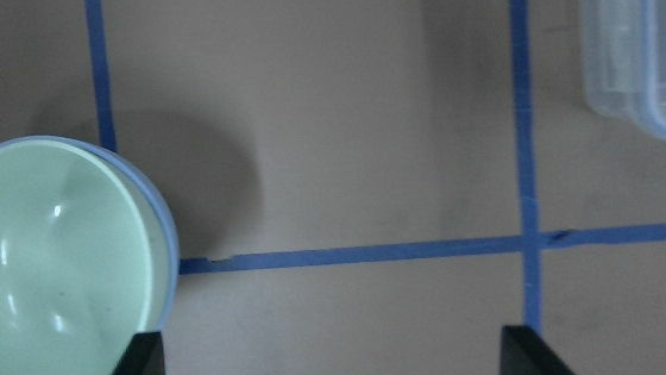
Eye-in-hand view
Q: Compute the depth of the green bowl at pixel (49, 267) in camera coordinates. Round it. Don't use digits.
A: Thirty-four centimetres.
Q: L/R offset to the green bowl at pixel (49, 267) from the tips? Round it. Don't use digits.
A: Left sixteen centimetres.
